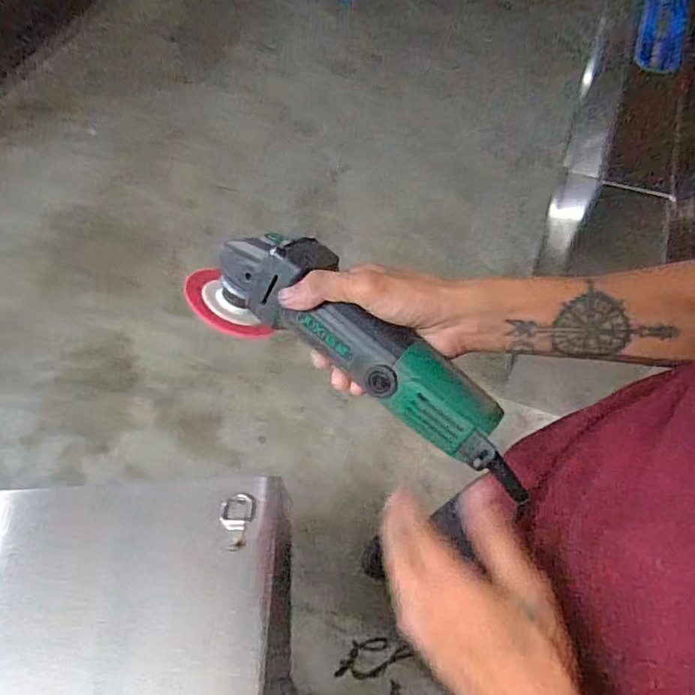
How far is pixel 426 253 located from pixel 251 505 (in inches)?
57.72

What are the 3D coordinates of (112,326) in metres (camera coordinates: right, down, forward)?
(-0.770, -0.068, 1.781)

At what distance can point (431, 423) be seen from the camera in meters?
0.397

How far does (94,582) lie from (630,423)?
466 mm

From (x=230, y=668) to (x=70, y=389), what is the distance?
1.457 metres

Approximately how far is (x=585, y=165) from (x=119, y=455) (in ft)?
6.306

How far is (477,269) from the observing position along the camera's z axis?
1.927m

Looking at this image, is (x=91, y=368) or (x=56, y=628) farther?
(x=91, y=368)

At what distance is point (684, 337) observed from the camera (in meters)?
0.398

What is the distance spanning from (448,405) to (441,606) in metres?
0.131

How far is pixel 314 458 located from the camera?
4.951 ft

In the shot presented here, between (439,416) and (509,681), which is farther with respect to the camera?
(439,416)

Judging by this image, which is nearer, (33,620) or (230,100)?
(33,620)

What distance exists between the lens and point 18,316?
6.341ft

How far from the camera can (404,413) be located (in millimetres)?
403

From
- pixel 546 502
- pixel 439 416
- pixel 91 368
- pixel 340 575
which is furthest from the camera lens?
pixel 91 368

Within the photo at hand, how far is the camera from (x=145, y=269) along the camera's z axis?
1.895m

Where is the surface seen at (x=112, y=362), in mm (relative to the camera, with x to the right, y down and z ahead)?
(-742, 46, 1711)

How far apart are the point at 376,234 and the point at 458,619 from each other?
1795 millimetres

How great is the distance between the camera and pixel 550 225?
6.621 ft

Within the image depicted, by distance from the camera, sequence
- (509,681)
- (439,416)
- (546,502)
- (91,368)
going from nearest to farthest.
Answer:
(509,681), (439,416), (546,502), (91,368)

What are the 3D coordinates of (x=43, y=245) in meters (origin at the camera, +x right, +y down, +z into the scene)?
(-1.106, -0.373, 1.977)

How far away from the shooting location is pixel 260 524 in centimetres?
51.5
